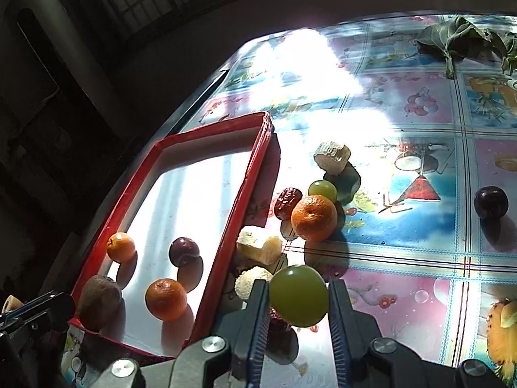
> From the camera's view, which of the two is not the leftmost: the round dark purple plum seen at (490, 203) or the green grape seen at (298, 289)?
1) the green grape
2) the round dark purple plum
2
> If we keep only the pixel columns to the left of the round dark purple plum's center, is the orange seen at (314, 217)'s center kept?
1) yes
2) no
1
> Would the green grape seen at (298, 289) lead if the round dark purple plum and the green grape seen at (298, 289) got reeled in toward the camera together?
1) yes
2) no
1
> Scanning this photo from top to bottom, which of the green grape seen at (298, 289) or the round dark purple plum do you reach last?
1) the round dark purple plum
2) the green grape
2
